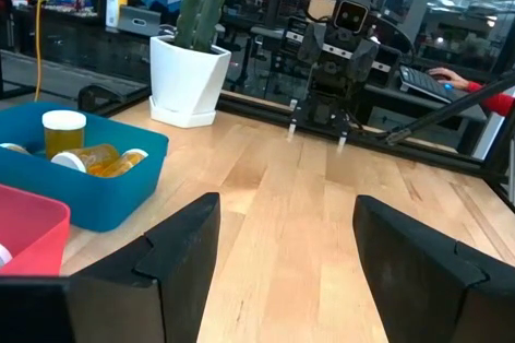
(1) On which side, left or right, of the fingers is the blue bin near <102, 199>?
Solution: Left.
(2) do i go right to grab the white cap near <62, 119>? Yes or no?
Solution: No.
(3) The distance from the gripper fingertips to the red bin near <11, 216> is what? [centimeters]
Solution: 27.4 centimeters.
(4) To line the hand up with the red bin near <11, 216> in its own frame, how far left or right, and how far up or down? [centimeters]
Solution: Left: 20.9 centimeters and down: 9.2 centimeters.
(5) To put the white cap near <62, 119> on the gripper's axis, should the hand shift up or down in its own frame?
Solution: Down.
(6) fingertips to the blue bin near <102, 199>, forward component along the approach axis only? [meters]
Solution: 0.204 meters.
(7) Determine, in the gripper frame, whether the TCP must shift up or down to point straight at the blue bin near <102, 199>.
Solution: Down.
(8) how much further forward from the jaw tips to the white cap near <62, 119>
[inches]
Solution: 11.9 inches.
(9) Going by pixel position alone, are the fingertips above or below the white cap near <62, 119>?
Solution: Below.
